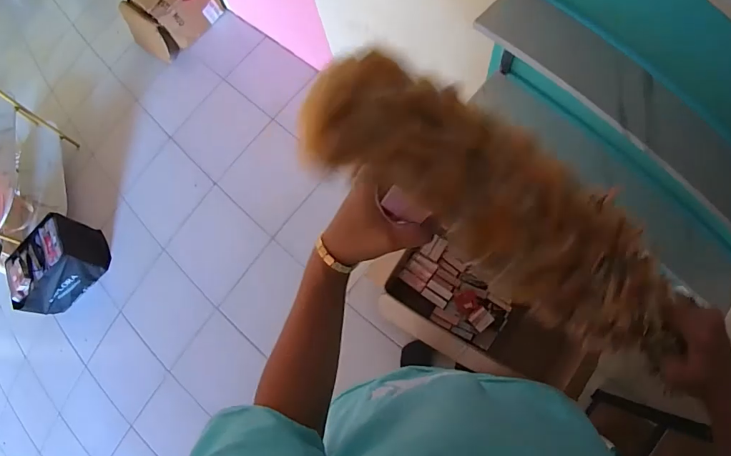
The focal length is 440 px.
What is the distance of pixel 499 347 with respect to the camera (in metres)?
1.20

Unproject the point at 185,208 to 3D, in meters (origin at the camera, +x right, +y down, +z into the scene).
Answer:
(-0.641, -0.061, 1.467)

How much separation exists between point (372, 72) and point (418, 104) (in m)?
0.04

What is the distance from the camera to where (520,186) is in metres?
0.27

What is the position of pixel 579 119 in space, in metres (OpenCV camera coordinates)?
(0.369, -0.188, 0.683)

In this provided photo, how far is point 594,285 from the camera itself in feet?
0.87

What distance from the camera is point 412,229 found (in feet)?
1.11

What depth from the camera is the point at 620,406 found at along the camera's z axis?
3.322 feet

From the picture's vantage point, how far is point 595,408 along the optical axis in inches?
41.85

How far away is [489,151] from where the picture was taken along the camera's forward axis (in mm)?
264

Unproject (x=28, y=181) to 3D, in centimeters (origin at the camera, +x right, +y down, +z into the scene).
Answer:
(-142.7, -16.4, 143.6)

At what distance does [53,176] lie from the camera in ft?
4.70

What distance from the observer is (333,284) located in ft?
1.21
